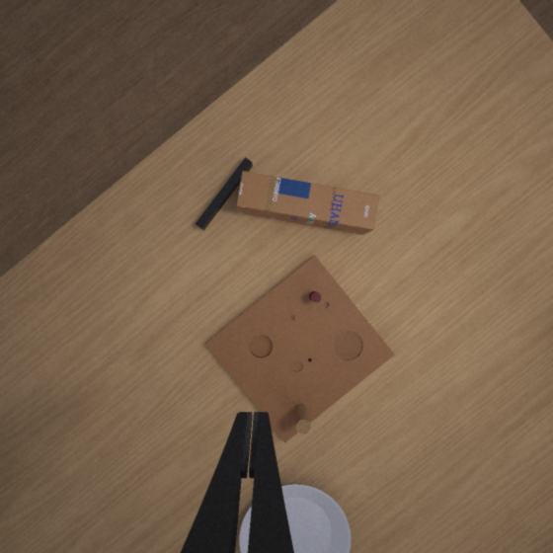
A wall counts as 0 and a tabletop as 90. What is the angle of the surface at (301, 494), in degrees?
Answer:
66
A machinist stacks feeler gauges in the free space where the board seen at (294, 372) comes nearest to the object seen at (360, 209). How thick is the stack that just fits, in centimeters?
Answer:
3.9
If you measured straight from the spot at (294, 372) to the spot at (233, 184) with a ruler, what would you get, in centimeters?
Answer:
26.4
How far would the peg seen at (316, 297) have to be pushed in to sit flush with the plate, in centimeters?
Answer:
2.8
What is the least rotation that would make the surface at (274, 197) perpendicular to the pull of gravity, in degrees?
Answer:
0
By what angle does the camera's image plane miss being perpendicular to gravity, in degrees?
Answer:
1
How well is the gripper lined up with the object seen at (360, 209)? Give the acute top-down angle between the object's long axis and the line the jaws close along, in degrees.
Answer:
10
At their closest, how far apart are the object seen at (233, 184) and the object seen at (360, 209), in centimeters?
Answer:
0.6
